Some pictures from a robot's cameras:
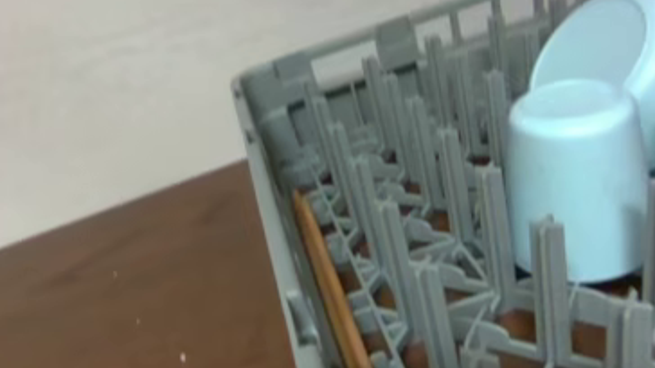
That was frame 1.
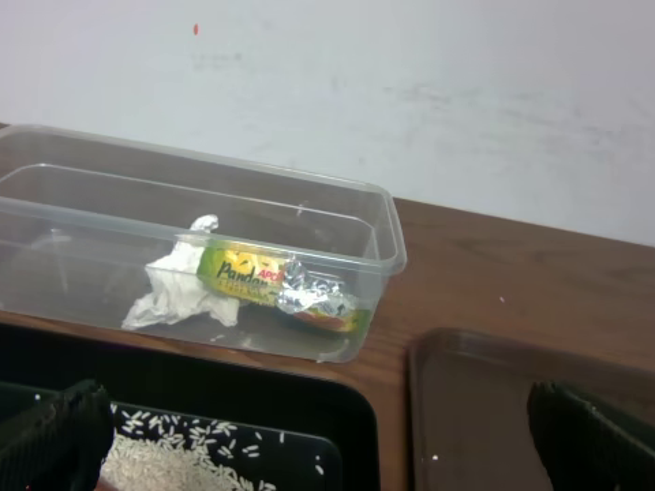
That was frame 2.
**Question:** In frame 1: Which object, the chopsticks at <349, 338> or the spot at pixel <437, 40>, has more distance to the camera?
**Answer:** spot at pixel <437, 40>

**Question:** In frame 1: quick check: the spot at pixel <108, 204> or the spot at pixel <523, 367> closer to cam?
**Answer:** spot at pixel <523, 367>

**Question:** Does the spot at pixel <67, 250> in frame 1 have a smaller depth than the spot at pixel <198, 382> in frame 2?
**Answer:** No

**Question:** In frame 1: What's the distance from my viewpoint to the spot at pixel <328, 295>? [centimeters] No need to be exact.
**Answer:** 34

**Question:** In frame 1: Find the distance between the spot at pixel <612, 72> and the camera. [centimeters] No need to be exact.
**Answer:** 34

